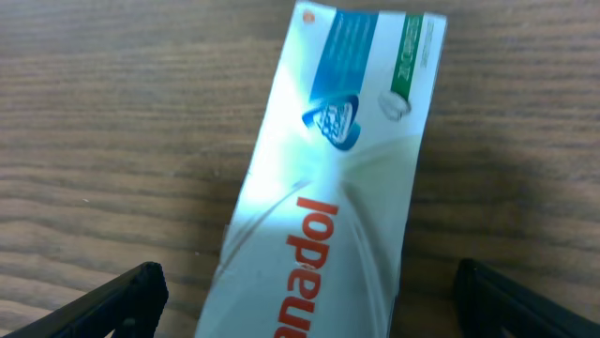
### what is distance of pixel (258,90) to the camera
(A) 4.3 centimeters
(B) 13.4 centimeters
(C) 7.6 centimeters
(B) 13.4 centimeters

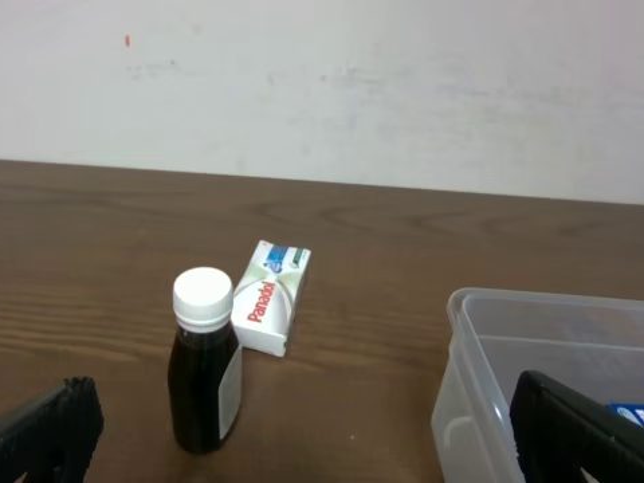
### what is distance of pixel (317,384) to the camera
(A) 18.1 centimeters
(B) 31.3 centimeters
(B) 31.3 centimeters

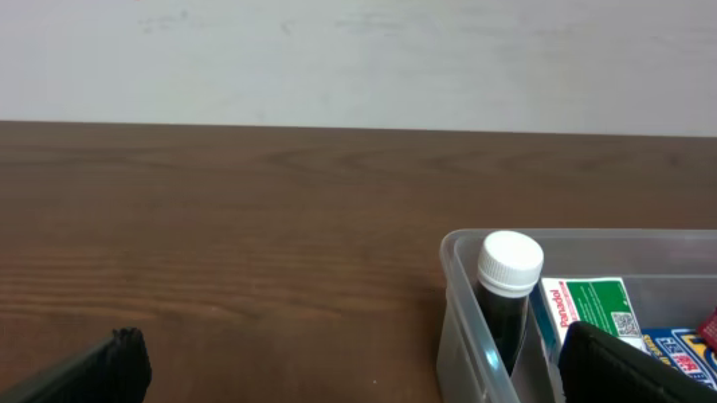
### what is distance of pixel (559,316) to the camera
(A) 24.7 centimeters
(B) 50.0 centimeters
(A) 24.7 centimeters

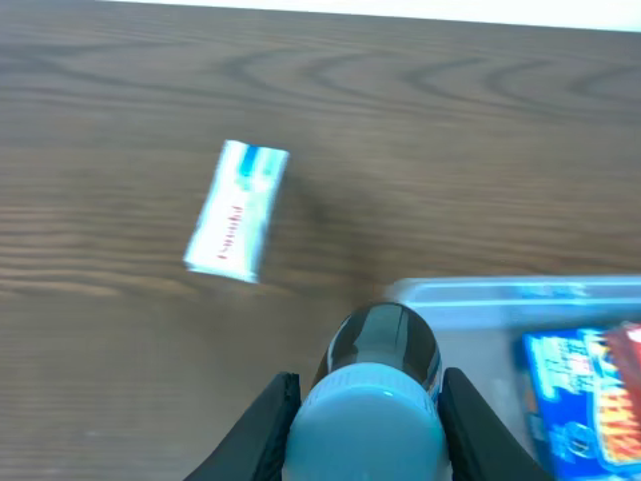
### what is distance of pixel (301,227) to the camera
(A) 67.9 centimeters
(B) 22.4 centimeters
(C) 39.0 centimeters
(C) 39.0 centimeters

